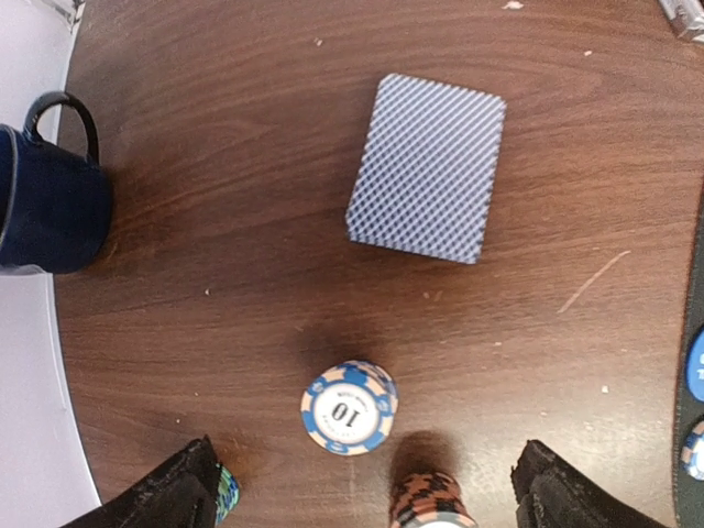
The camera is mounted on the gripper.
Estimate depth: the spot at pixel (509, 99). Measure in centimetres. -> ~17.9 centimeters
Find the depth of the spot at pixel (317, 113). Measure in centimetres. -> ~19.3 centimeters
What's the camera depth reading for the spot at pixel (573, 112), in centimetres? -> ~17.4 centimeters
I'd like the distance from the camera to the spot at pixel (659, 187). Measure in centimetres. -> ~16.5 centimeters
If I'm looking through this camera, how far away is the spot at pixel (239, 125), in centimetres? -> ~20.0 centimeters
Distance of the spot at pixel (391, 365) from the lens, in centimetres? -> ~18.5 centimeters
